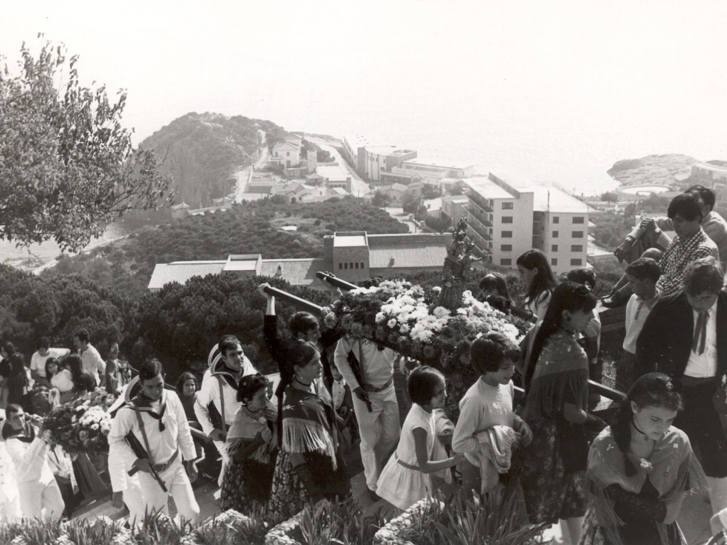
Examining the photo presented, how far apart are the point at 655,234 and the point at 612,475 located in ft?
9.50

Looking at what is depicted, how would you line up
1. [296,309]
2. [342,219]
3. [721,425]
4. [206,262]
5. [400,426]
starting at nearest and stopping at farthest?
[721,425], [400,426], [296,309], [206,262], [342,219]

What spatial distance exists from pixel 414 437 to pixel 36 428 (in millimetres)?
3426

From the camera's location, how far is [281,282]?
62.0 ft

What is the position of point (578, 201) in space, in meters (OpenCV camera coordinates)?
(7.90, -2.60, 28.06)

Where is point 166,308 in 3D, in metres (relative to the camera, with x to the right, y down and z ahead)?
(-5.08, 0.94, 19.64)

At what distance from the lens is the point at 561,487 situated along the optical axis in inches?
157

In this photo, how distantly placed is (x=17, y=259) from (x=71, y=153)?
22.6ft

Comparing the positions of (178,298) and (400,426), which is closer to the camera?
(400,426)

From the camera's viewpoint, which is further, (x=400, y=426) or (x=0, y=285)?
(x=0, y=285)

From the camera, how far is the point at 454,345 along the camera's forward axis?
4615mm

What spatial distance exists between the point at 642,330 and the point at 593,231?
19947mm

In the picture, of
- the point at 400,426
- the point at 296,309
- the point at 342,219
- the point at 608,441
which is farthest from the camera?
the point at 342,219

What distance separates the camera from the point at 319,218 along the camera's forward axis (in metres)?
42.8

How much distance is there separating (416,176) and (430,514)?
3935 centimetres

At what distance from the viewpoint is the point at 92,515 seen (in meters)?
6.21

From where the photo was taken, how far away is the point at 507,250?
65.5 ft

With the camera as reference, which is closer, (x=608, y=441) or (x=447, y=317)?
(x=608, y=441)

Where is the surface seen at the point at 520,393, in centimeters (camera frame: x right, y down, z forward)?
(92, 71, 449)

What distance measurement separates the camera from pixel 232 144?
1935 inches

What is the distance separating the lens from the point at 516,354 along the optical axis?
12.7ft

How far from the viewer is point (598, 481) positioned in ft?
11.5

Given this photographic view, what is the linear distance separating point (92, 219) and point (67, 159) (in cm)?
139
